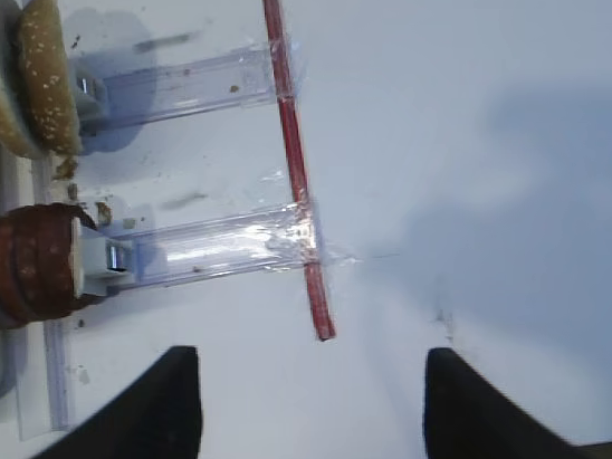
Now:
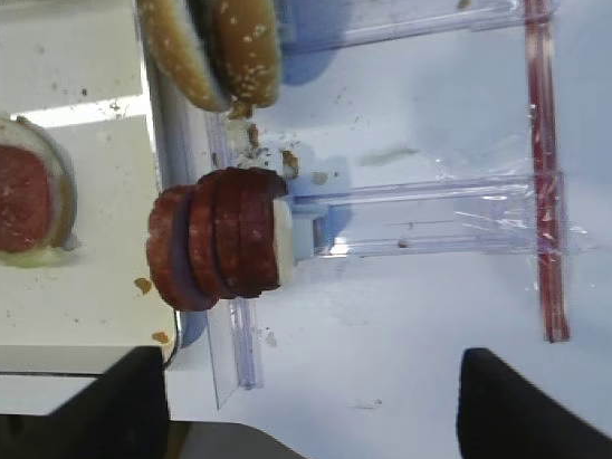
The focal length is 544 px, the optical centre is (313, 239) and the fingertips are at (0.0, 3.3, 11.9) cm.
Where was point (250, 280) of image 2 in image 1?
[49, 294]
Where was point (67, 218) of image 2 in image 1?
out of view
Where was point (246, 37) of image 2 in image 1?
[44, 85]
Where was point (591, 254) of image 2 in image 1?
[344, 263]
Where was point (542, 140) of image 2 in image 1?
[297, 179]
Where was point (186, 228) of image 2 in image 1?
out of view
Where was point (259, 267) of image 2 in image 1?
[56, 279]
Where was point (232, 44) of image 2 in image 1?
[36, 93]
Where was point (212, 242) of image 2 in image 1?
[12, 256]
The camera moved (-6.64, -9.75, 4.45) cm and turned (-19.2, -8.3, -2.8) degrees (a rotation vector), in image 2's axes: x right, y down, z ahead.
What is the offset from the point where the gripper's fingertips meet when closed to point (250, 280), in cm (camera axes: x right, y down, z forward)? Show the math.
In image 1: (49, 294)
Lens distortion: small
Corrected for the turn = (49, 294) rotated by (19.2, 8.3, 2.8) degrees = (138, 100)
Disparity in y = 100 − 280 = -180 px
Pixels from centre = 100 − 239 = -139 px
Depth = (focal length × move down − pixels from centre × move ahead) ÷ disparity = (544 × (-9.75) − (-139) × 4.45) ÷ (-180) = (-5304 − (-618.55)) ÷ (-180) = -4685.45 ÷ (-180) = 26.0 cm
Right of the camera = (x − centre x) × depth ÷ focal length = (250 − 313) × 26.0 ÷ 544 = -3.0 cm
Down from the camera = (y − centre y) × depth ÷ focal length = (280 − 239) × 26.0 ÷ 544 = 2.0 cm
Offset = (right, down, depth) − fingertips = (-3.0, 2.0, 26.0) − (0.0, 3.3, 11.9) = (-3.0, -1.3, 14.1) cm
Between the fingers? no
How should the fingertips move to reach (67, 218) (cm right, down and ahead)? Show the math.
In image 1: out of view, so can't triangulate
Estimated depth ≈ 32.3 cm
Right of the camera = (x − centre x) × depth ÷ focal length = (67 − 313) × 32.3 ÷ 544 = -14.6 cm
Down from the camera = (y − centre y) × depth ÷ focal length = (218 − 239) × 32.3 ÷ 544 = -1.2 cm
Offset = (right, down, depth) − fingertips = (-14.6, -1.2, 32.3) − (0.0, 3.3, 11.9) = (-14.6, -4.5, 20.4) cm
Between the fingers? no
